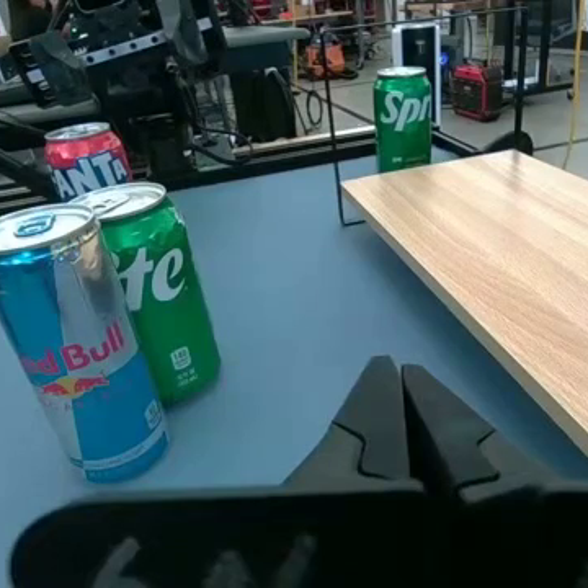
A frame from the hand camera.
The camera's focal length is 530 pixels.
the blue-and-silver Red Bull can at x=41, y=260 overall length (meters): 0.140
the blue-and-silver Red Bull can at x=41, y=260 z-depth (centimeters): 22.0
